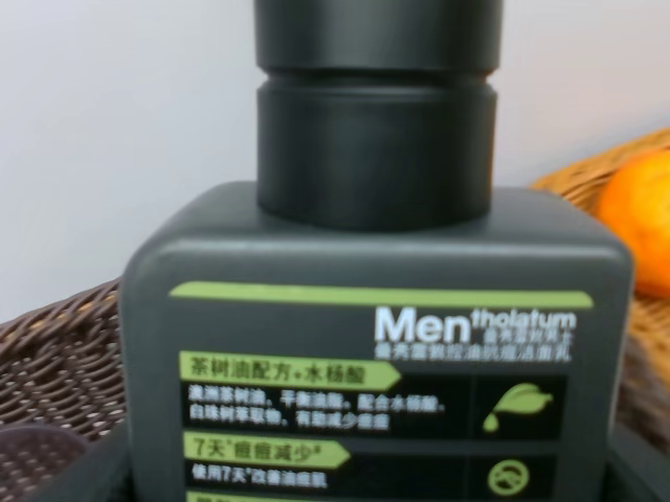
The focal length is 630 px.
Operator: Kindly provide the distance between the dark bottle located at (376, 345) and the point at (80, 462). Measure in cm.
Robot: 5.1 cm
Operator: How much deeper does the point at (46, 383) sit in the image than the dark bottle located at (376, 345), in cm?
Robot: 21.8 cm
Operator: Depth ordering question: the point at (95, 59) in front of the point at (364, 486) relative to the camera? (yes/no)
Robot: no
Operator: Depth of the point at (80, 462) from the viewer, in cm?
Robot: 9.4 cm
Operator: What depth would a depth sensor at the camera report for the point at (359, 123), in cm?
Robot: 7.1 cm
Operator: Quick one: depth of the point at (455, 472), in cm?
Robot: 7.8 cm
Operator: Say the depth of the point at (305, 315). Measure in cm.
Robot: 7.2 cm
